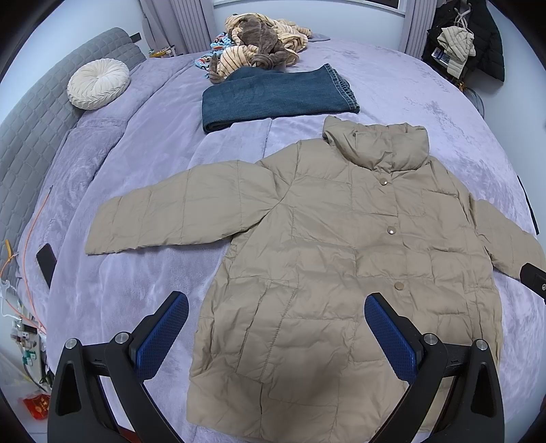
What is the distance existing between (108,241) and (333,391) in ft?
1.555

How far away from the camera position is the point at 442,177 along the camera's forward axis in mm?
329

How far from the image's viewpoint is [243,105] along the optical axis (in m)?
0.483

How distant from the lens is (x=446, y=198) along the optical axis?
31.8 centimetres

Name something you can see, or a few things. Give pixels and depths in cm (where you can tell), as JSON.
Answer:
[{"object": "coat", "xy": [328, 259], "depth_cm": 29.5}, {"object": "bed", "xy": [410, 102], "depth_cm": 51.4}, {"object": "round white cushion", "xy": [97, 83]}]

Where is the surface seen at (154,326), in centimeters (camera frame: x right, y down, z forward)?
(-5.2, 3.9, 7.4)

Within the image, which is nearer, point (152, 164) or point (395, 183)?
point (395, 183)

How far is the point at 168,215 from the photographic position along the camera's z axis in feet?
1.114

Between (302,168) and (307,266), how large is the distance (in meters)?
0.179

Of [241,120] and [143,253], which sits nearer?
[143,253]

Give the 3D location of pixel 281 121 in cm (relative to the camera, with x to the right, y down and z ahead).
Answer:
(1.5, -28.1, 47.3)

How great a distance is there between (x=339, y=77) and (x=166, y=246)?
65.7 cm

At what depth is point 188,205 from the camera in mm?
344

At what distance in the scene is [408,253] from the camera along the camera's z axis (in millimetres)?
289

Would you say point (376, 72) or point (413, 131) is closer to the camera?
point (413, 131)

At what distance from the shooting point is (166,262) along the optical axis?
13.05 inches

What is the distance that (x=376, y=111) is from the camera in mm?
484

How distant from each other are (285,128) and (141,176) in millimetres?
367
